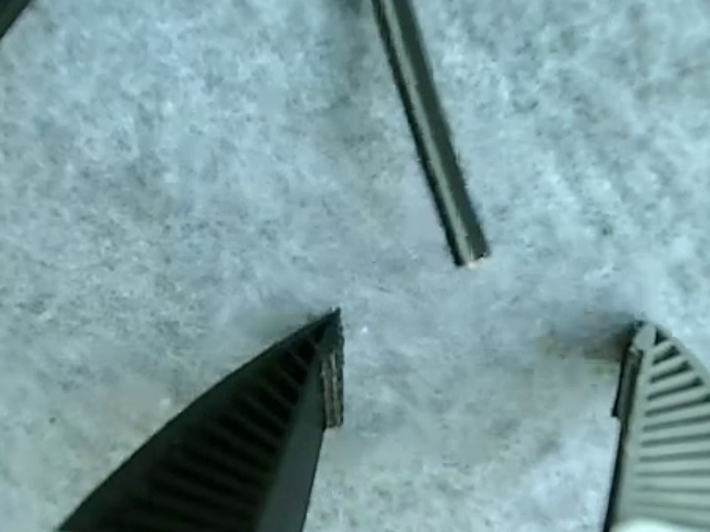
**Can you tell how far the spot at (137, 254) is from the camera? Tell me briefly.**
The z-distance from the camera to the spot at (137, 254) is 11.8 cm.

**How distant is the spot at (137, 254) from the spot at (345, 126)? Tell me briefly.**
The spot at (137, 254) lies at a distance from the spot at (345, 126) of about 4.2 cm.

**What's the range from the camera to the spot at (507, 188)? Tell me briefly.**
The spot at (507, 188) sits 10.6 cm from the camera.

